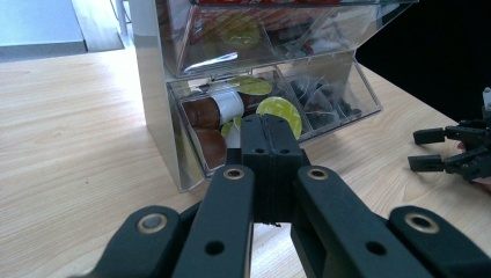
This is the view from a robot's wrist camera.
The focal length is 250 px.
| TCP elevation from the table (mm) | 183 |
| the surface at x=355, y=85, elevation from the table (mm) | 90 |
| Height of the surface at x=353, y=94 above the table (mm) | 80 |
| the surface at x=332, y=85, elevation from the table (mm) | 82 |
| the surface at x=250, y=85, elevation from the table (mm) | 100 |
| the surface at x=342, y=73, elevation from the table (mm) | 97 |
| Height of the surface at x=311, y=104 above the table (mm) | 77 |
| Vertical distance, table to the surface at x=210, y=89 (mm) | 98 |
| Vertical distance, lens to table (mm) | 254 |
